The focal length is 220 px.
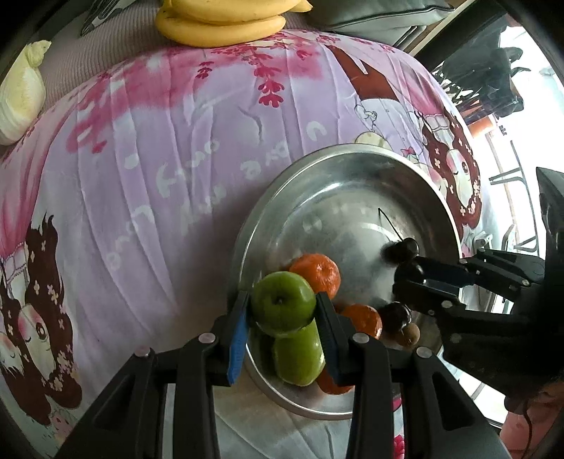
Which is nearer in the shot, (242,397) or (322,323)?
(322,323)

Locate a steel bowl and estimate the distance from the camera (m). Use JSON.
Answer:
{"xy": [352, 159], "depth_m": 0.163}

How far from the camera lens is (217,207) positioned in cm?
16.5

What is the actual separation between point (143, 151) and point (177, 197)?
60 millimetres

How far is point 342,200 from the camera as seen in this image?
0.619 ft

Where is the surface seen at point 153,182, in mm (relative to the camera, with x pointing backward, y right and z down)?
(-153, -106, -49)

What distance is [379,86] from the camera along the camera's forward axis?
9.05 inches

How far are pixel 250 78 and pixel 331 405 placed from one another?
1.063 ft

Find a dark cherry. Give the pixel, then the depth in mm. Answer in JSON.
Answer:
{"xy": [409, 273], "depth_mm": 154}

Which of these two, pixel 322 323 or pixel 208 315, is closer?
pixel 322 323

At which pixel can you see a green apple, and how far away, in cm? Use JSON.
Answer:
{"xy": [282, 300], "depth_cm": 11.0}

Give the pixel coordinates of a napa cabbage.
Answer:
(21,95)

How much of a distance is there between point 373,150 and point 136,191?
20.3 cm

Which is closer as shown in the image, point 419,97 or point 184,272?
point 184,272

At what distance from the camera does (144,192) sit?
151 millimetres

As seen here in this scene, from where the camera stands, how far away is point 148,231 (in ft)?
0.494

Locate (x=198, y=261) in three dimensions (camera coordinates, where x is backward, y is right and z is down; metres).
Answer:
(-0.159, -0.064, 0.016)

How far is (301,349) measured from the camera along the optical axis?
13.1 centimetres

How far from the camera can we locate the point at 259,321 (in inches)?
4.42

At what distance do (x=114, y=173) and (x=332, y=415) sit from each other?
0.914 ft

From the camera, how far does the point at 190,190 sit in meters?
0.161
